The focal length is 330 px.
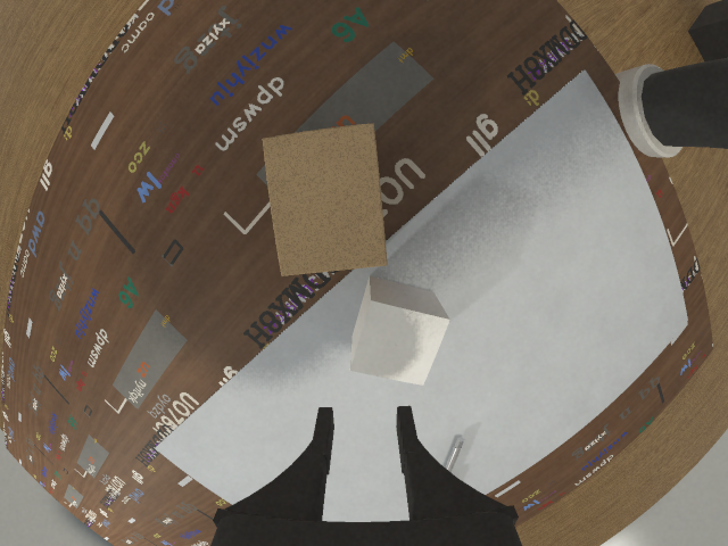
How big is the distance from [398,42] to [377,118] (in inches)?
2.51

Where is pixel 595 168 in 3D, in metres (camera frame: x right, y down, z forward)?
(0.196, -0.088, 0.218)

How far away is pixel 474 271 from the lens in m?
0.24

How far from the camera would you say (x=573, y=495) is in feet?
5.53

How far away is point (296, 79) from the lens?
20.5 cm

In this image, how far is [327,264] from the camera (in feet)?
0.62

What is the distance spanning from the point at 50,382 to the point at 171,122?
1.344ft

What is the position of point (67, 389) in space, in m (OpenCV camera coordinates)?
(-0.402, 0.158, 0.292)

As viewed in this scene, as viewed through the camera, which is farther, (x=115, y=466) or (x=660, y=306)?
(x=115, y=466)

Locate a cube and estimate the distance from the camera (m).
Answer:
[397,331], 0.200 m

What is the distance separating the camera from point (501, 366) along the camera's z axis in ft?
0.88

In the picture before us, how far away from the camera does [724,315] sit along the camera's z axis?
4.231 feet

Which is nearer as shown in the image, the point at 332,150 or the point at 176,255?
the point at 332,150

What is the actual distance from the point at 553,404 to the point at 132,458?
0.54 m

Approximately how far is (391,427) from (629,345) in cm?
27.2

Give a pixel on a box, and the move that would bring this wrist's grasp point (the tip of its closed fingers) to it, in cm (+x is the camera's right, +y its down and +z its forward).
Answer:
[325, 199], offset (-2.2, -10.6, 4.2)

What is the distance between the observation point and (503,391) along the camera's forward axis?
276 millimetres

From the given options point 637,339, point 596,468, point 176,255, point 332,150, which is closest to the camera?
point 332,150

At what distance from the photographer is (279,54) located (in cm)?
19.9
